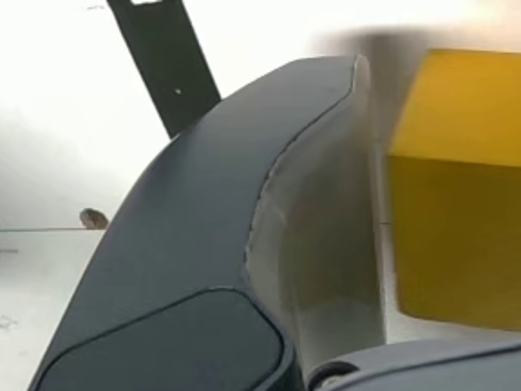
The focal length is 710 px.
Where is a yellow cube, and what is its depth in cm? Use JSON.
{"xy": [512, 190], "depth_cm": 11.6}
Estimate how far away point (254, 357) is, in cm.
6.8
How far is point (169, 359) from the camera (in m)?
0.069
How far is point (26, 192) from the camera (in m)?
0.213
